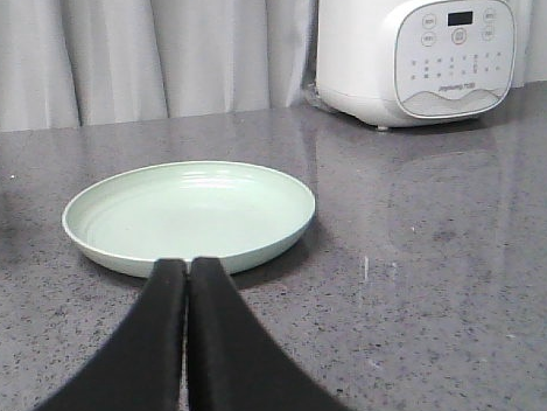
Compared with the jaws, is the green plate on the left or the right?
right

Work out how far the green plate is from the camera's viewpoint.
491 mm

